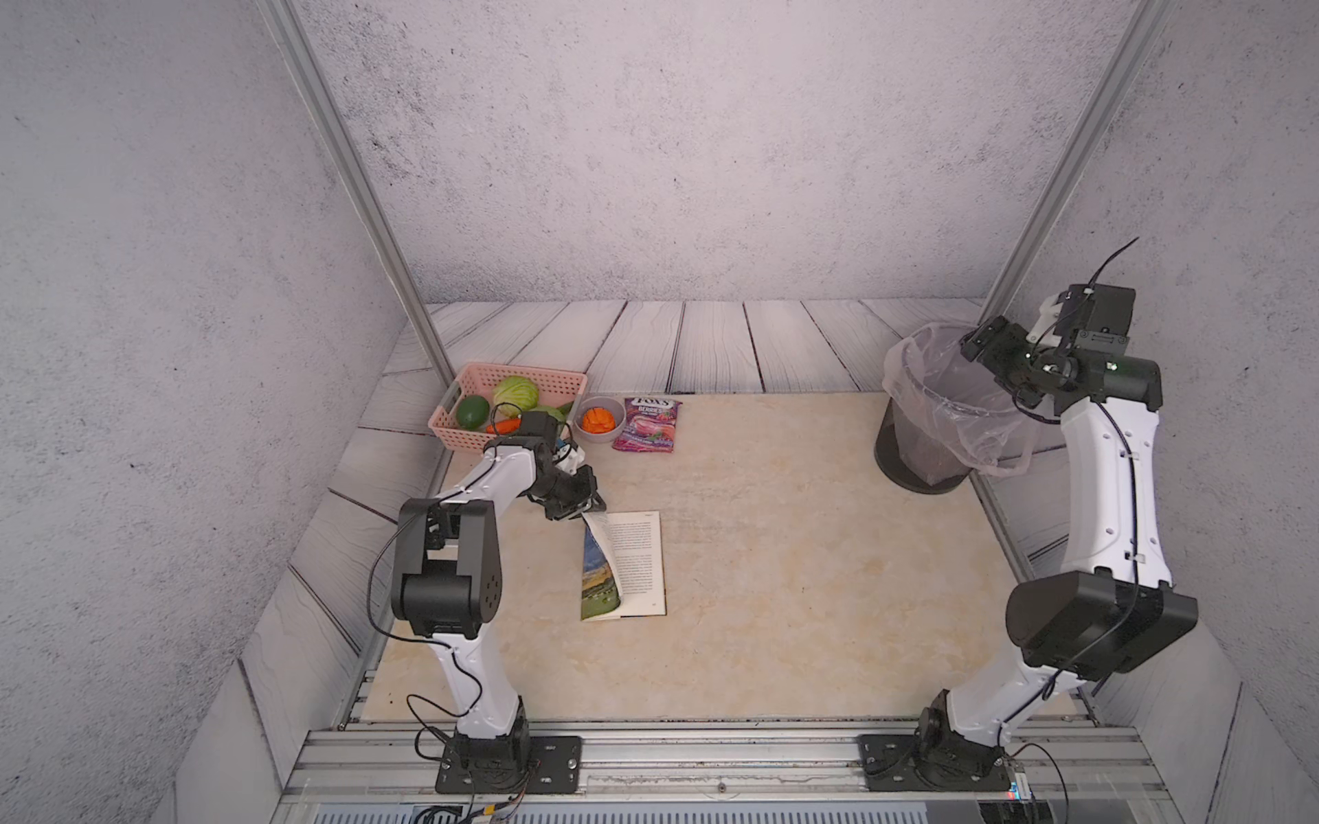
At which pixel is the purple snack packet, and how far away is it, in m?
(648, 426), 1.147 m
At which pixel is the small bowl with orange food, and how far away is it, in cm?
(592, 420), 110.1 cm
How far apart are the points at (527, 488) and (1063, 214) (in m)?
1.013
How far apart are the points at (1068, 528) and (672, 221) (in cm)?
76.5
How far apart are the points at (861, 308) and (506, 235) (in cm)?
72.5
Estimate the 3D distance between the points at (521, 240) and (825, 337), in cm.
66.3
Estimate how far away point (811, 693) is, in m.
0.818
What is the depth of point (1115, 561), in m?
0.446
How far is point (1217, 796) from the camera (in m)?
0.657
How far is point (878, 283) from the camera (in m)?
1.049
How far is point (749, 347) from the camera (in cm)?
116.6
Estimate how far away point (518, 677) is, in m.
0.846
